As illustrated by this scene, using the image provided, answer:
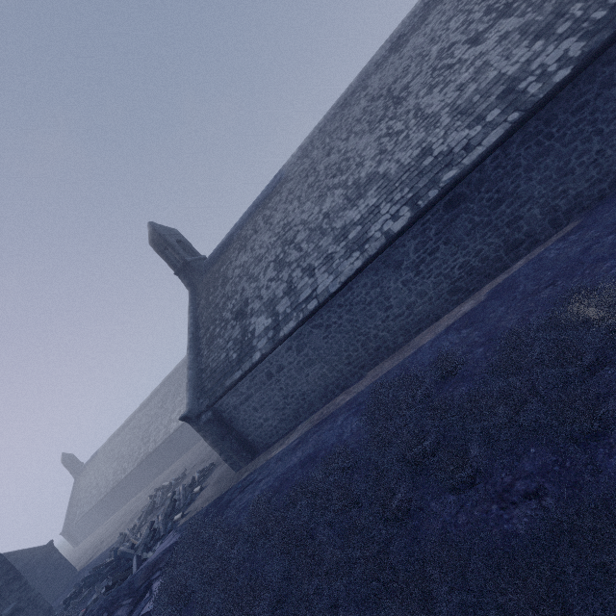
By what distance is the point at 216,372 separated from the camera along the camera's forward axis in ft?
42.9

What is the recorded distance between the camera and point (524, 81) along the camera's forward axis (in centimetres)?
789

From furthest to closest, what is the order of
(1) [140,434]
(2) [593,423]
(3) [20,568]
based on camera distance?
(1) [140,434]
(3) [20,568]
(2) [593,423]

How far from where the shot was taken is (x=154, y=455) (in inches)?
1505

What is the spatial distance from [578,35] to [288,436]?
14006 mm

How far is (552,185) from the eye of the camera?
7.89 metres

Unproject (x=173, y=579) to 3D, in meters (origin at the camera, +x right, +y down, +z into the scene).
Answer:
(-3.28, 6.63, 7.52)

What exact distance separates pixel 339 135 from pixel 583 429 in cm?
1344

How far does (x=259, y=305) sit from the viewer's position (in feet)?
41.3

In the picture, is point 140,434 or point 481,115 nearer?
point 481,115

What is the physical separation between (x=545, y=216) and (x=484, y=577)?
28.2 feet

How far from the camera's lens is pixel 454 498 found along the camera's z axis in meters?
3.98

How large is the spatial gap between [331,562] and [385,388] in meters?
4.05

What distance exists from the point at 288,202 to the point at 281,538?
40.6ft

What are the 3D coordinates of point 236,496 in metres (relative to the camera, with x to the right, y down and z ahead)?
(-2.44, 6.41, 10.48)

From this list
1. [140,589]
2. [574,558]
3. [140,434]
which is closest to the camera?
[574,558]

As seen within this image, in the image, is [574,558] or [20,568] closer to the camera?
[574,558]

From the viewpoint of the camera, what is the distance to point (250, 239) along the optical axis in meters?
15.2

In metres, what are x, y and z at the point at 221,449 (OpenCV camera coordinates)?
(-3.57, 5.89, 12.77)

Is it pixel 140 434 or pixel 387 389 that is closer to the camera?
pixel 387 389

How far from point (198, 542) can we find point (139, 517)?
1852cm

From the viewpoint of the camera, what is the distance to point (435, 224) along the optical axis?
8828 mm

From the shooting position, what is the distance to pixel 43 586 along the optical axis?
22391 millimetres
